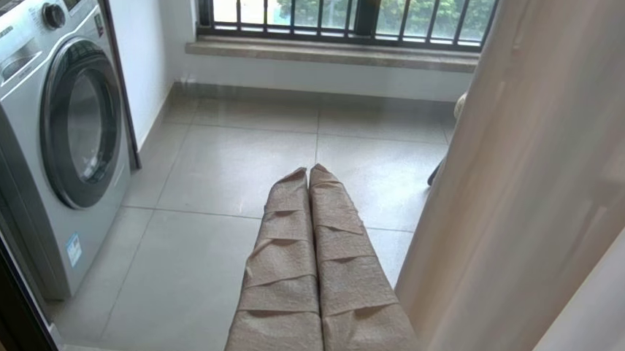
### Estimate depth: point x=432, y=51. Roughly is fine.
Approximately 7 ft.

### point x=324, y=22 or point x=55, y=55 nearer to camera
Looks like point x=55, y=55.

### Give me the range from the camera to point x=447, y=51. Roughly is fine.
I'd estimate 7 ft.

### Can you estimate how far point x=324, y=22 is from point x=447, y=51? Roughly is fine.
Approximately 2 ft.

### Guess how far point x=294, y=10 is from the lens. Roughly is fine.
Depth: 7 ft.

### Could you work out the distance between point x=432, y=51 and point x=294, y=10? Roughly is fine.
I get 2 ft.

